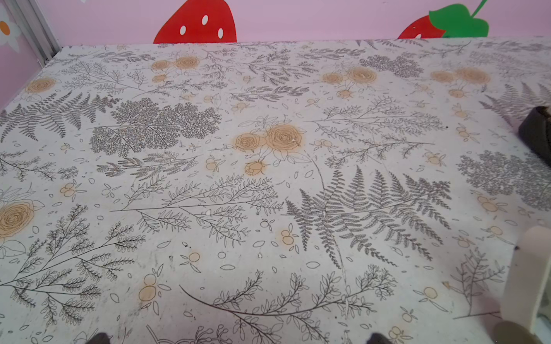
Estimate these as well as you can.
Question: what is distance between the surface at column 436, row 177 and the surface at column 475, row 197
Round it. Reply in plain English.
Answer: 3 cm

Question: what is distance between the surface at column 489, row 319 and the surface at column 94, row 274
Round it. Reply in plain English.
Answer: 29 cm

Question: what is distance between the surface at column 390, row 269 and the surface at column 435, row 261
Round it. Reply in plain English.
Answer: 4 cm

